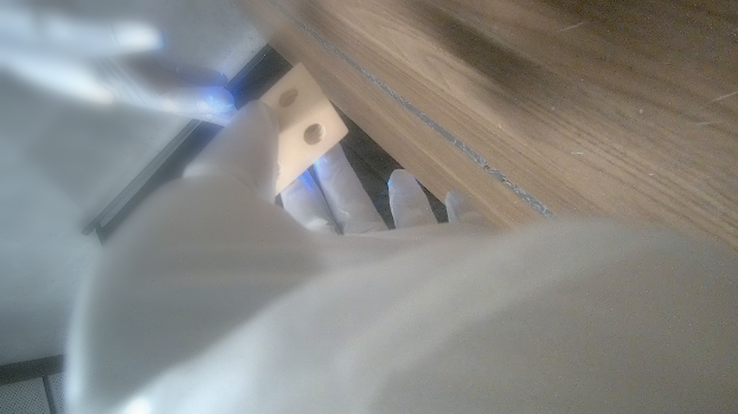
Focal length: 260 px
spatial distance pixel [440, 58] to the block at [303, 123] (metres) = 0.18
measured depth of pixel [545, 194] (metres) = 0.26
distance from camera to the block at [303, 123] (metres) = 0.13
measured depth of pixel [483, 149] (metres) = 0.30
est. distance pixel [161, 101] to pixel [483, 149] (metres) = 0.34
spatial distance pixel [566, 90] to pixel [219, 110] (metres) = 0.31
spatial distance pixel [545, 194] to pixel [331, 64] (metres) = 0.42
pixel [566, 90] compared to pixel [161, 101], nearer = pixel [566, 90]
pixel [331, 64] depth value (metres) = 0.51
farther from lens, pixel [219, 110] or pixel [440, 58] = pixel [219, 110]
